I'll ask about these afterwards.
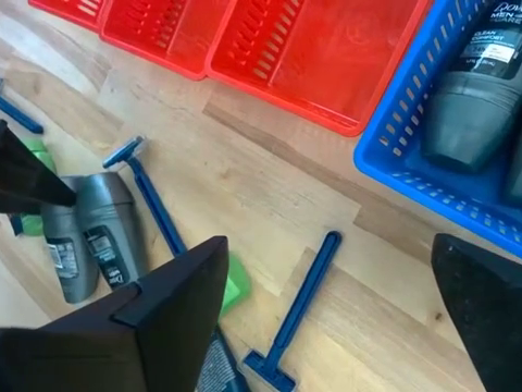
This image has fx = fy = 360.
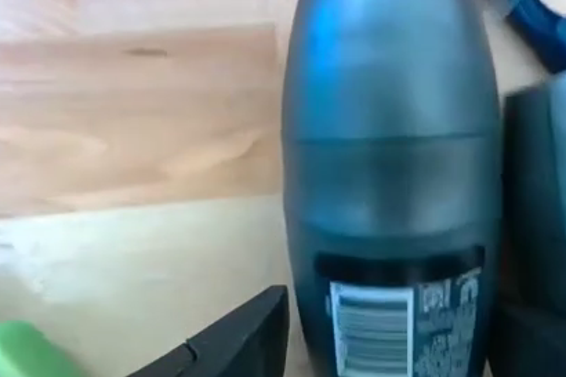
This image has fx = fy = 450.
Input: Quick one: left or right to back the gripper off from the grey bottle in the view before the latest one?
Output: right
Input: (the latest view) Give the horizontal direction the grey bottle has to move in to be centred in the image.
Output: left
